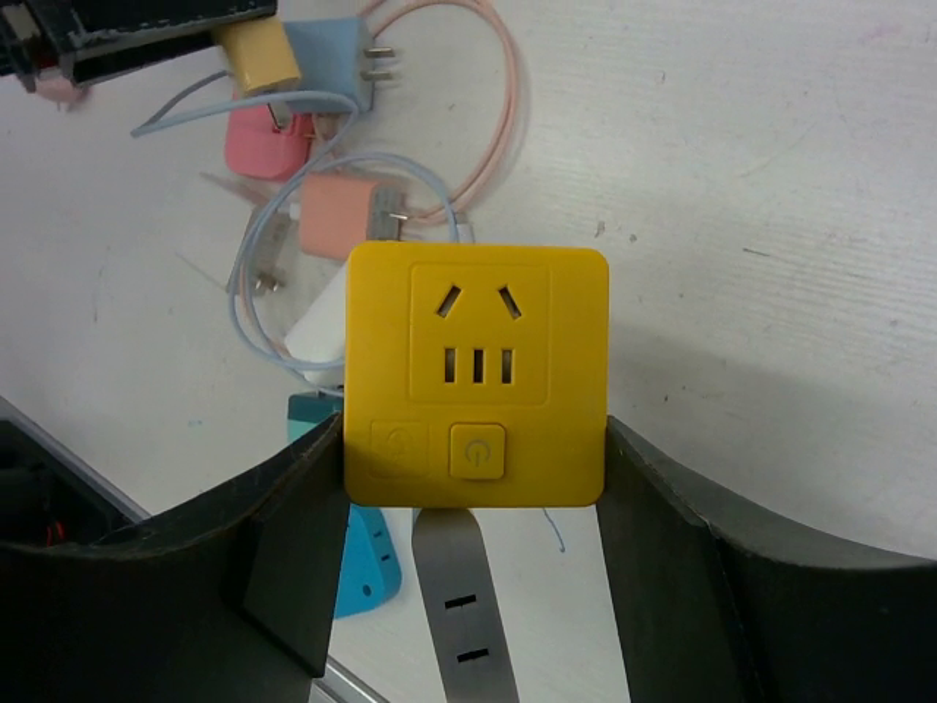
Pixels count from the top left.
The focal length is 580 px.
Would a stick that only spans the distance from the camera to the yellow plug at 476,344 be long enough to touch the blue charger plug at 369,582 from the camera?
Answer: no
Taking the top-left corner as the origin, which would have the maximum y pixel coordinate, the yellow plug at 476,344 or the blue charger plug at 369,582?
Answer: the blue charger plug
